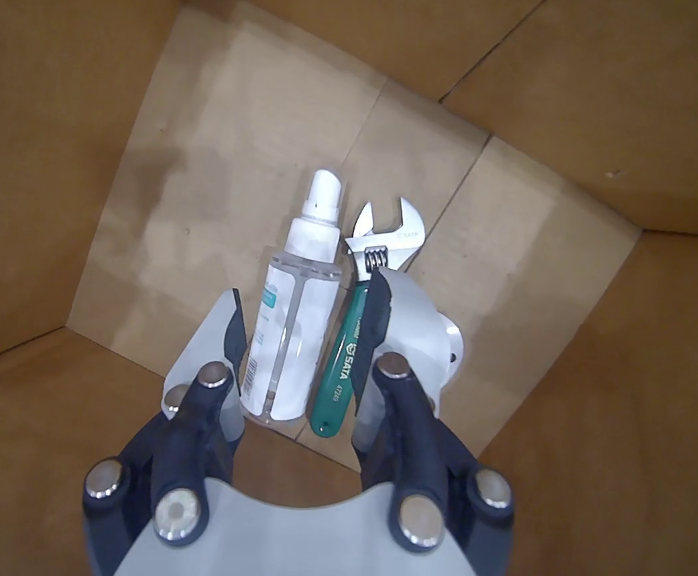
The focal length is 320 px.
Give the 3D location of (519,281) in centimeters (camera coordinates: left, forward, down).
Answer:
(-10.0, 20.0, -0.4)

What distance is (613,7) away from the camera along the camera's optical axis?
0.249 feet

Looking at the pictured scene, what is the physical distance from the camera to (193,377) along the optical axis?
0.085 m

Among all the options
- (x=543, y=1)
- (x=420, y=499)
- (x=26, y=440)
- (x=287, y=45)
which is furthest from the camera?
(x=287, y=45)

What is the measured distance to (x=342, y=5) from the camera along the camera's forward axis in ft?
0.398

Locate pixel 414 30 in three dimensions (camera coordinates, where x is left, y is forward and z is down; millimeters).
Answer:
(-25, 120, -97)

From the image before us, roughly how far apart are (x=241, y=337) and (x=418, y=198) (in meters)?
0.126

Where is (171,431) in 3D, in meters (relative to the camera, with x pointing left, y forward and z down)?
(0.040, 0.067, 0.033)

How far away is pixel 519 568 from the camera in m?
0.159

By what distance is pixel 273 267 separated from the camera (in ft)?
0.508

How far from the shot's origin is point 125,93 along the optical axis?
0.460ft

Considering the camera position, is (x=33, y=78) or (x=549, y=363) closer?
(x=33, y=78)

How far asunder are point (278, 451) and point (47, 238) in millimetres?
180

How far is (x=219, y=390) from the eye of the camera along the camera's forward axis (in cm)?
7.8

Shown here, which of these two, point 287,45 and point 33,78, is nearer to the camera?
point 33,78

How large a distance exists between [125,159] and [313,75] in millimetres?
112

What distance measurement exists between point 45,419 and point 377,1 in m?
0.224

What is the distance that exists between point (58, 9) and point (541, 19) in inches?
5.98

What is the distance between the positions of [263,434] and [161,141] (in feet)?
0.629

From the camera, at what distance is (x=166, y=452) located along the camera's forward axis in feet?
0.205

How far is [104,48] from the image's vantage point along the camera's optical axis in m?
0.115

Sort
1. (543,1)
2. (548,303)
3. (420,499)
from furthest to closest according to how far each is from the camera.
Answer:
1. (548,303)
2. (543,1)
3. (420,499)

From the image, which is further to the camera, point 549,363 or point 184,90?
point 549,363
